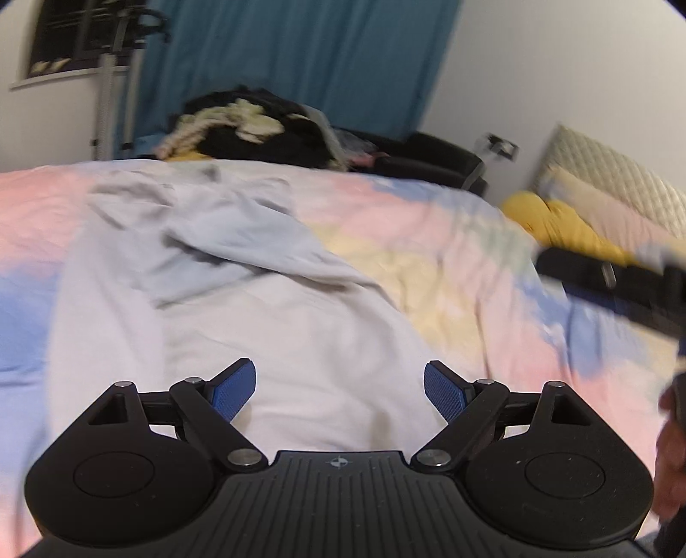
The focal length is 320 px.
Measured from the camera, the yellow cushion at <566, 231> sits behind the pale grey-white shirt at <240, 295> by 55 centimeters.
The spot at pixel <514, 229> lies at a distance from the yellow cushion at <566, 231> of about 29 centimeters.
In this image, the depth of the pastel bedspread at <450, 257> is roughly 52 centimeters.
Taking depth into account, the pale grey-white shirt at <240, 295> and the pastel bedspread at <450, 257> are 37 centimeters apart.
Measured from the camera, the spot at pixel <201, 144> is 109 centimeters away.
